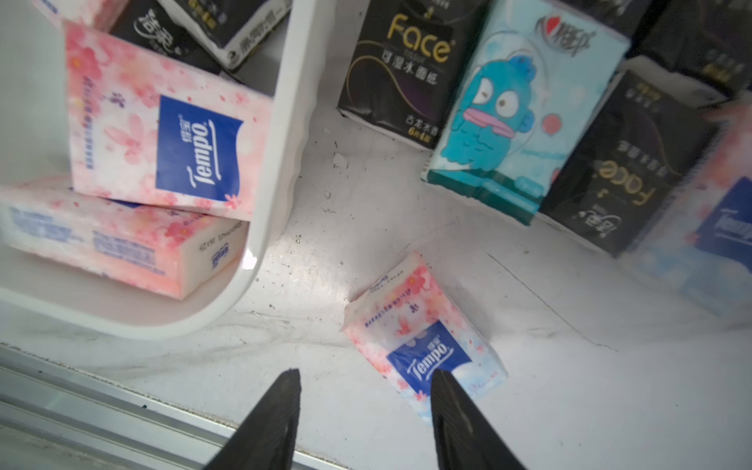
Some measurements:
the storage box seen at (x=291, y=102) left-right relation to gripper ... left
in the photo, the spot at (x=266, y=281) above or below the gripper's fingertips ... above
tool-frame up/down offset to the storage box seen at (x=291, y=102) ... up by 86 millimeters
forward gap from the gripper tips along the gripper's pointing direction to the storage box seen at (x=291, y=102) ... 17 millimeters
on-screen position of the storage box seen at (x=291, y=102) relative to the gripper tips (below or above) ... above
